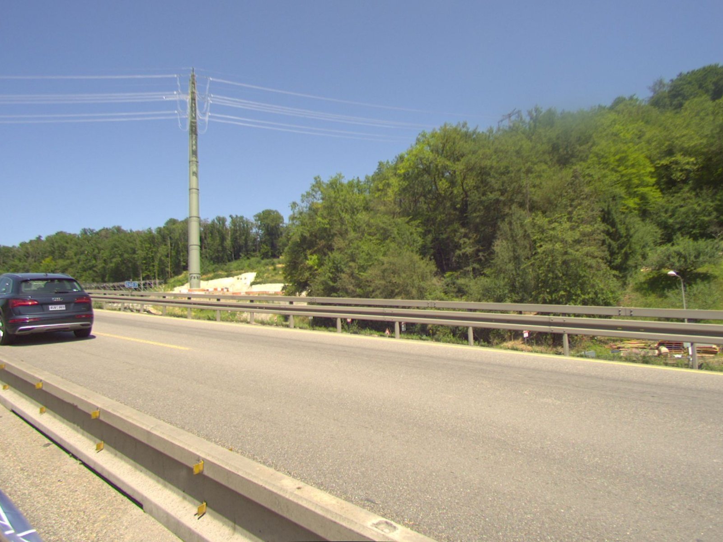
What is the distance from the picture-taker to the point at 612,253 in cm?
4606

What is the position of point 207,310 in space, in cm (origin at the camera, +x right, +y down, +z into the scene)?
(-564, 139, 1634)

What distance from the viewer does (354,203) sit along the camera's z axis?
65.5 meters

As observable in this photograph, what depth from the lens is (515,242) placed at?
46.1 meters

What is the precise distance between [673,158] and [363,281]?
136 ft

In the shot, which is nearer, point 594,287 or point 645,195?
point 594,287

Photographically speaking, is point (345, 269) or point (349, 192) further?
point (349, 192)

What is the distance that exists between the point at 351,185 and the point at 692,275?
152 ft

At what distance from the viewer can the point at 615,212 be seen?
46.4m

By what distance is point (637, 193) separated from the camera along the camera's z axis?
5490 centimetres

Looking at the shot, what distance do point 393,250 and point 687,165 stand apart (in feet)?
125

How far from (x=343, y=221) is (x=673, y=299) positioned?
139ft

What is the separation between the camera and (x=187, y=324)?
14.8 meters

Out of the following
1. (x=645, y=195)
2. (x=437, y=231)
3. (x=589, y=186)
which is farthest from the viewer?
(x=437, y=231)

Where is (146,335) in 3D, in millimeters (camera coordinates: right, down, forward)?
(-5768, 1676, 11930)

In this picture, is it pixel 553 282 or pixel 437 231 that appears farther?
pixel 437 231

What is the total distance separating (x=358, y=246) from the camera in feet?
196

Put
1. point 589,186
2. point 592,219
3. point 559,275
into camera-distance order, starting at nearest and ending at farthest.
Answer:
point 559,275
point 592,219
point 589,186

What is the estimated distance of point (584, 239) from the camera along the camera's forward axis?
42772 millimetres

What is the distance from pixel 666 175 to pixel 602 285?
28.6 metres

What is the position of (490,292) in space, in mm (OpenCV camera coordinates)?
(12438, 1958, 44195)

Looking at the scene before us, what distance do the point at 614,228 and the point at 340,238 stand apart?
3431cm

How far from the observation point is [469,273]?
186ft
